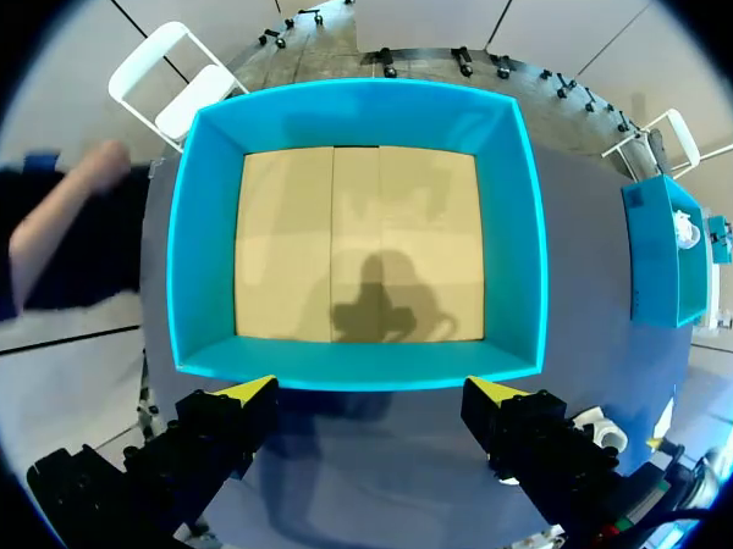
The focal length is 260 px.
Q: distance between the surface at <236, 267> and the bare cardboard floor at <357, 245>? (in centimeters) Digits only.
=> 18.0
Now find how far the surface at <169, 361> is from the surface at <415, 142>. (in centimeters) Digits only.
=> 54.5
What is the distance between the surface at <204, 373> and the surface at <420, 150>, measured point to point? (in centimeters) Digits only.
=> 39.2
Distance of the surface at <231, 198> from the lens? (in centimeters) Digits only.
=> 32.6
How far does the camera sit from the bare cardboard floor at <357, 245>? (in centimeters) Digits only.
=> 34.3
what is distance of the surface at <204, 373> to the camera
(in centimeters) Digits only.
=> 20.4
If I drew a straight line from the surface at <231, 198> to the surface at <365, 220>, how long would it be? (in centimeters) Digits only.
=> 19.8
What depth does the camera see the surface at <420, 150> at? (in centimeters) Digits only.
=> 34.4
